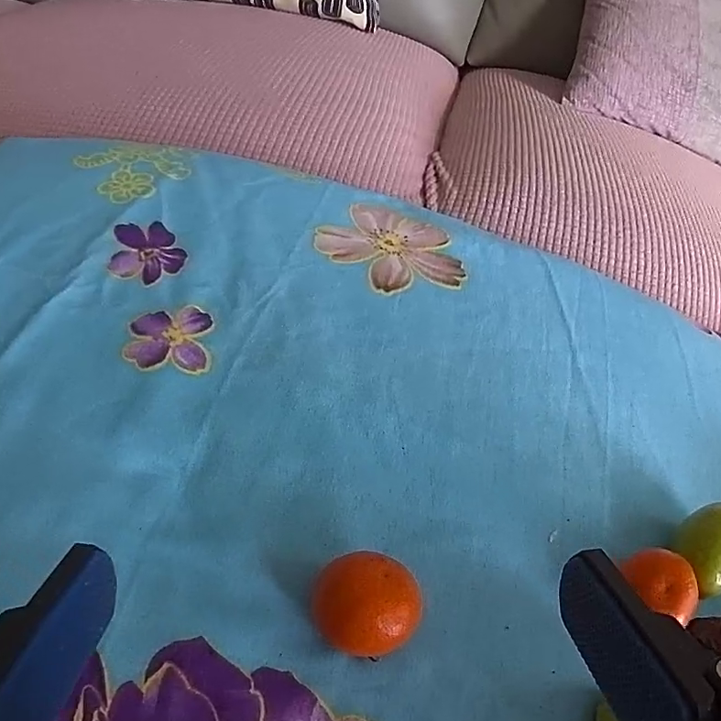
camera depth of the orange at (366, 595) ... 7 inches
the orange at (366, 595) ↔ the blue flowered cloth at (219, 372) distance ... 5 inches
